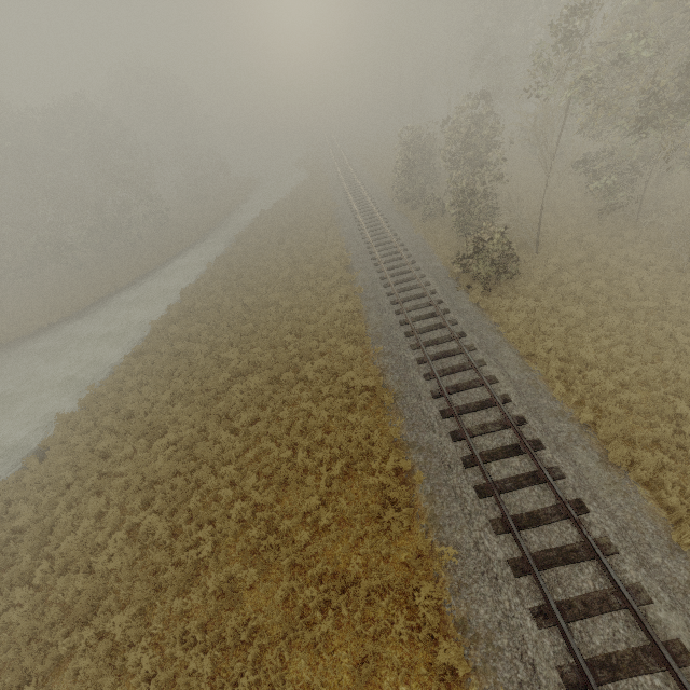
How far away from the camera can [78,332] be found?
27484mm

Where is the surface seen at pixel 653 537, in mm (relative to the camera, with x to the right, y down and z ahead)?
(7519, 4685, 8398)

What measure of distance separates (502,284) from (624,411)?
8.16 metres

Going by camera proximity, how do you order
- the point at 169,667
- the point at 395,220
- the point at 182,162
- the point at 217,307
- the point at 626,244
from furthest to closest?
1. the point at 182,162
2. the point at 395,220
3. the point at 217,307
4. the point at 626,244
5. the point at 169,667

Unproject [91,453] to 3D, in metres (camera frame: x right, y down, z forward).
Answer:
(-11.87, 5.06, 16.12)

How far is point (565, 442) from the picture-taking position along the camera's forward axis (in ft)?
35.1

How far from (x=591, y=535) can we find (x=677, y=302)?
1137 cm

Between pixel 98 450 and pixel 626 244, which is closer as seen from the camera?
pixel 98 450

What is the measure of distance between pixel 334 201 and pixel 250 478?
103 feet

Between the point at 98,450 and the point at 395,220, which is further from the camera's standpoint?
the point at 395,220

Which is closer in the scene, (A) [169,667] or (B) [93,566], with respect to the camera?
(A) [169,667]

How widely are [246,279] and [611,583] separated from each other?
80.8 ft

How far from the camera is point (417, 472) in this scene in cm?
1089

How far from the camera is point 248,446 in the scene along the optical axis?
14227mm

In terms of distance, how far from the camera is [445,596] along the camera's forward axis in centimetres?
863

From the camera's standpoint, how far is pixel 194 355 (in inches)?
787

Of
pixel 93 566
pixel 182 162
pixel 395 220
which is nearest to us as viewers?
pixel 93 566

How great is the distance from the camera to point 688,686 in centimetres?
630
